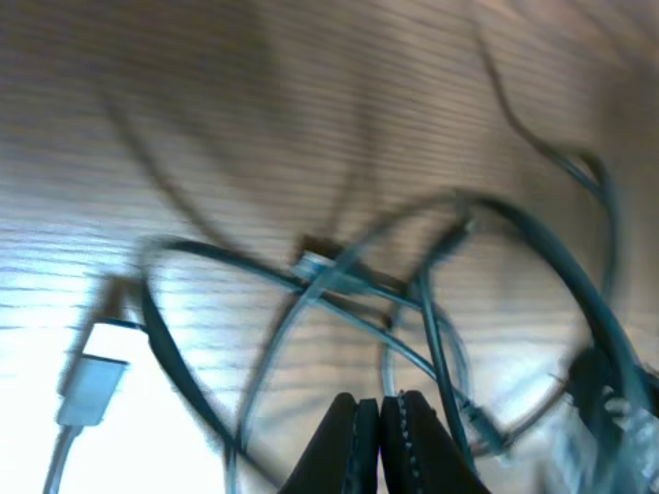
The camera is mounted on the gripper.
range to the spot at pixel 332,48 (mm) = 165
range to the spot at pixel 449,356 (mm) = 242
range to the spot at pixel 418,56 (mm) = 181
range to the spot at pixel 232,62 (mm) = 151
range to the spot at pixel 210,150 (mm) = 156
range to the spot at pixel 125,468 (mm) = 175
